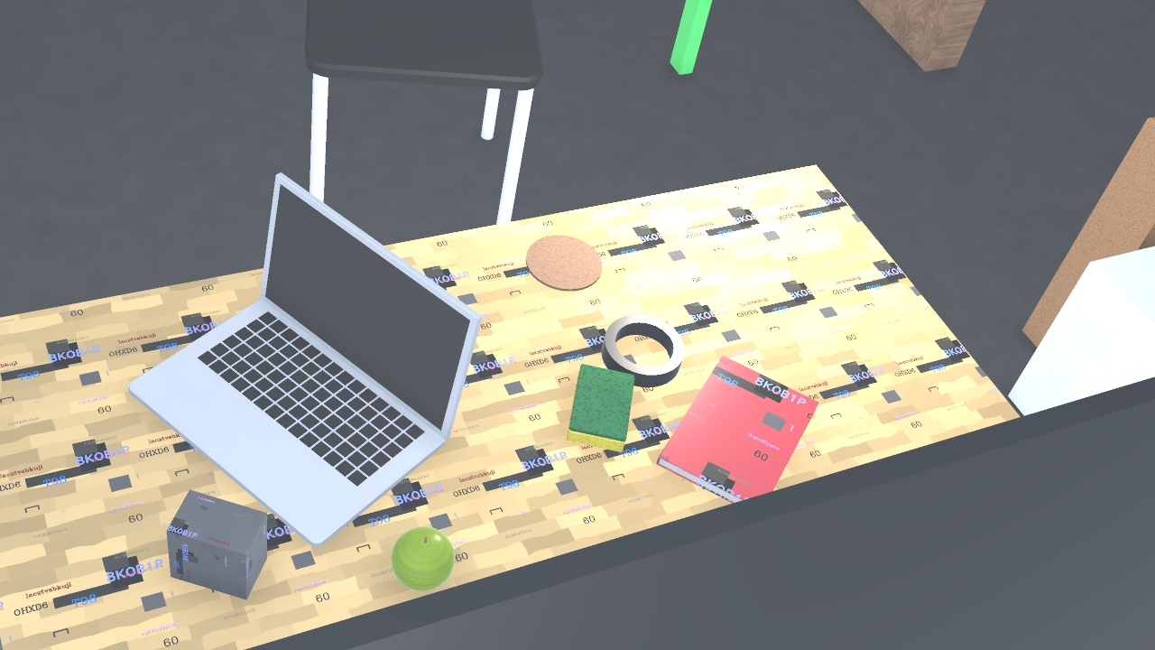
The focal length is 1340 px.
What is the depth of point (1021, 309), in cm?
298.3
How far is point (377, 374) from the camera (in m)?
1.596
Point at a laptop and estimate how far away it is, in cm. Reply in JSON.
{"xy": [321, 372], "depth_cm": 160.8}
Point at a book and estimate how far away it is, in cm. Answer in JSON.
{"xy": [738, 432], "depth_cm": 165.0}
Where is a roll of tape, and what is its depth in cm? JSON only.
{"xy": [651, 331], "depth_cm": 174.8}
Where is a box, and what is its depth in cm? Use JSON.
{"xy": [217, 544], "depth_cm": 134.0}
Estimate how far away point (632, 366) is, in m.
1.684
